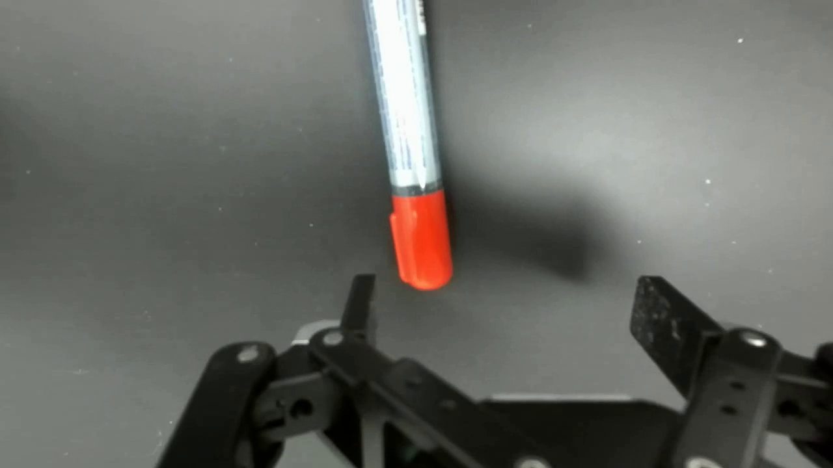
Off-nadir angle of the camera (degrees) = 19
